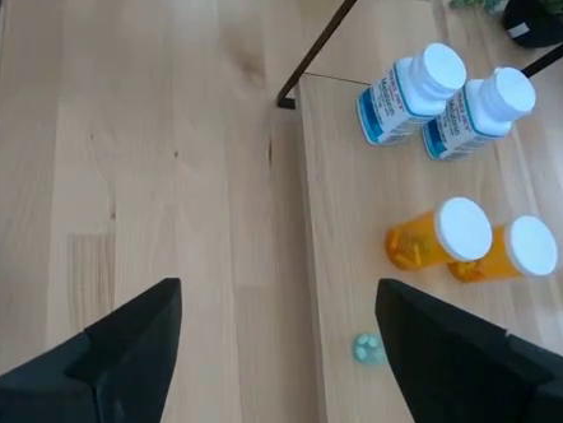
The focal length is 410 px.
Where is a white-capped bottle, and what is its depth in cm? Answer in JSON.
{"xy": [401, 101], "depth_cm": 31.9}
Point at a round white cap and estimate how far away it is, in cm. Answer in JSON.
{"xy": [441, 63], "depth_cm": 29.8}
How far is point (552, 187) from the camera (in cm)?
49.3
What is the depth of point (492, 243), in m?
0.31
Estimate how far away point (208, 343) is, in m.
0.32
